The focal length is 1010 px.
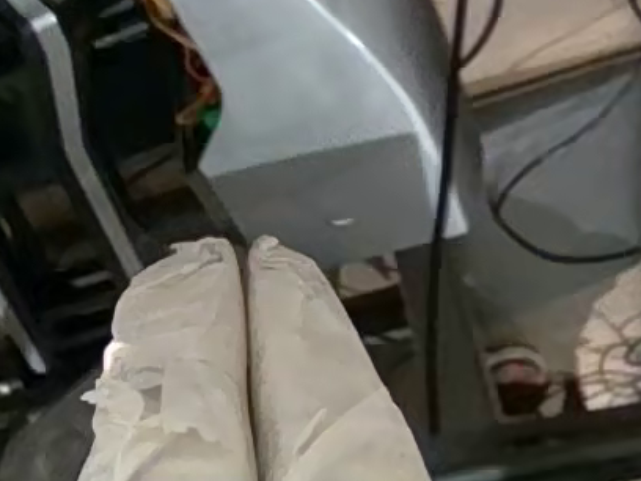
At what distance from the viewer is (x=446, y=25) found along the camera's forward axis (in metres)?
0.989

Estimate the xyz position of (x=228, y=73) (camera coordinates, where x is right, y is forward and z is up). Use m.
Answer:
(-0.058, 0.619, 0.100)

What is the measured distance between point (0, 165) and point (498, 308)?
0.825 meters

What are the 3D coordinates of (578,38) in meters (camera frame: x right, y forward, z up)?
(0.236, 1.025, 0.187)

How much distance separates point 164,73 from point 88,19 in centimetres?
7.6

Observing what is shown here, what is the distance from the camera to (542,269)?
129.8 centimetres

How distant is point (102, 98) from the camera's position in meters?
0.714

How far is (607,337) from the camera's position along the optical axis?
1472 millimetres

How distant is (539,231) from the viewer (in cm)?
121.8

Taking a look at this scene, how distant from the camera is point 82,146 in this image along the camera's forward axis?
2.222 feet

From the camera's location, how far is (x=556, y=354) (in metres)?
1.508

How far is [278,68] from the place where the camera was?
0.623 metres

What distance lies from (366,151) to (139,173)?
0.176 metres

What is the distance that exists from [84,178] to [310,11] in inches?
8.08

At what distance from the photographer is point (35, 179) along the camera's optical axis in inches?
27.77

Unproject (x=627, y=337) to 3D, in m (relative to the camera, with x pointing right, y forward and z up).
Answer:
(0.414, 1.474, -0.137)
